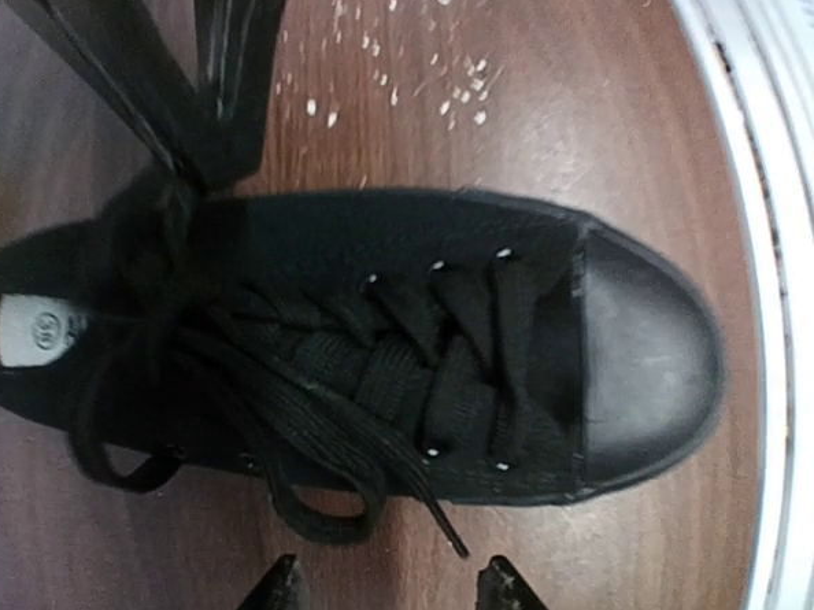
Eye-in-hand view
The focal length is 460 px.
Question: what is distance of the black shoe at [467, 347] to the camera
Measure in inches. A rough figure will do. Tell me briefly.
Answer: It's 4 inches away.

